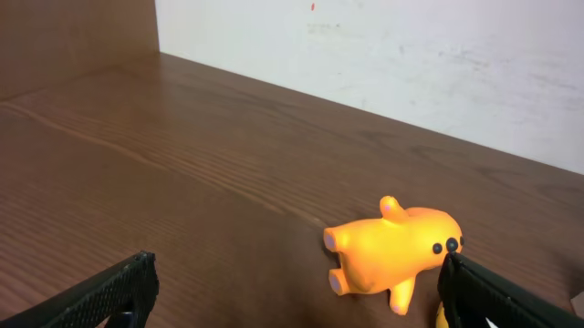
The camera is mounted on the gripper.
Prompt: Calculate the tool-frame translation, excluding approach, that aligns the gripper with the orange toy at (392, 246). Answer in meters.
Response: right 0.082 m, down 0.097 m

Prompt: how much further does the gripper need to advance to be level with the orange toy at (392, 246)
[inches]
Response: 4.7 in

